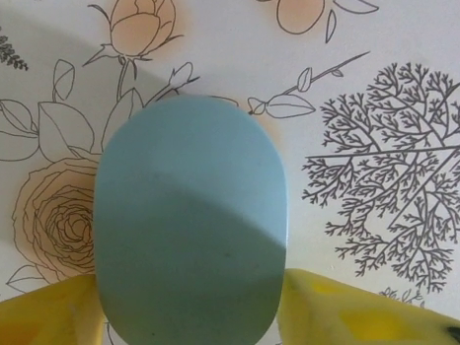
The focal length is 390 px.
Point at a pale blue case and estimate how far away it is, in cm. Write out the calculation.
Pixel: (190, 229)
Opposite edges: (94, 231), (286, 231)
Span in pixels = 286 - 94 = 192 px
True span ≈ 3.9 cm
Distance = focal length × true span / span in pixels = 390 × 3.9 / 192 = 7.9 cm
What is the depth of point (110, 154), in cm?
7.7
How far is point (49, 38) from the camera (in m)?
0.099
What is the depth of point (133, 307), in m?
0.080
